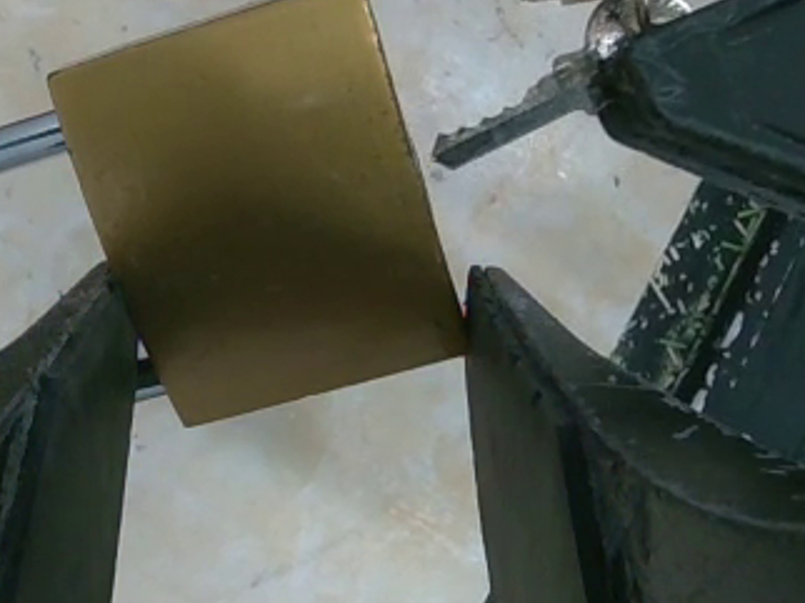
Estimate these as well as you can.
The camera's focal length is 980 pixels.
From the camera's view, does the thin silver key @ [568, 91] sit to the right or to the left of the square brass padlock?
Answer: Right.
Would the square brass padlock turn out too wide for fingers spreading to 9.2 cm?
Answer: No.
